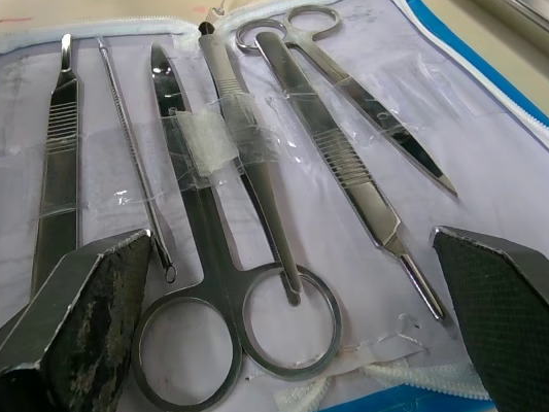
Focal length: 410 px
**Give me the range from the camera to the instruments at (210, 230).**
approx. 10.6 cm

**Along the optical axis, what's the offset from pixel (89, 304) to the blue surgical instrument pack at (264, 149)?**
approx. 5.9 cm

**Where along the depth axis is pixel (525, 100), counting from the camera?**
approx. 13.8 cm

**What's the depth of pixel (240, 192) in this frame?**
approx. 11.4 cm

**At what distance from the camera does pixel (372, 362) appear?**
approx. 8.8 cm

